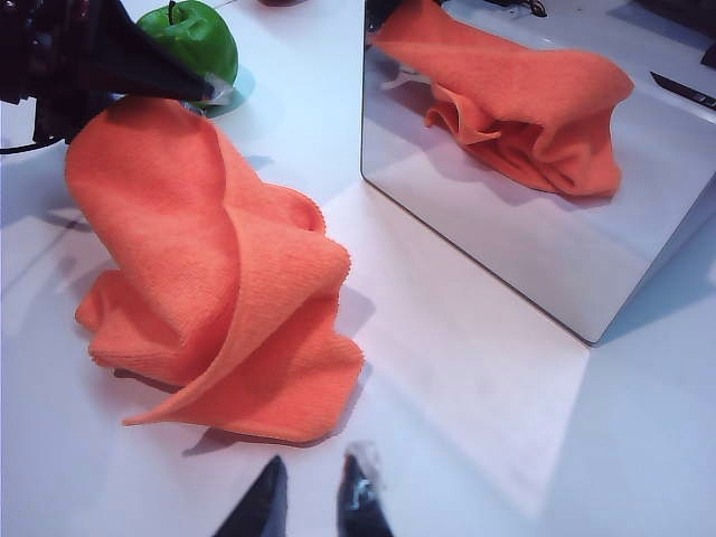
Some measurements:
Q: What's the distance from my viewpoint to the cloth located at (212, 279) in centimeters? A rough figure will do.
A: 24 centimeters
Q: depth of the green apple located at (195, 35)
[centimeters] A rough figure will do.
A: 38 centimeters
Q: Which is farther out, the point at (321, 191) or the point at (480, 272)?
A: the point at (321, 191)
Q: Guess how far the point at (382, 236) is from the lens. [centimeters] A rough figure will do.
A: 34 centimeters
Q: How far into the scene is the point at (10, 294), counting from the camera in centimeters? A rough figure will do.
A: 33 centimeters
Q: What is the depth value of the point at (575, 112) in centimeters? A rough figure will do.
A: 23 centimeters
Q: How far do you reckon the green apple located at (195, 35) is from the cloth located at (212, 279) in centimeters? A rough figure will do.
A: 23 centimeters
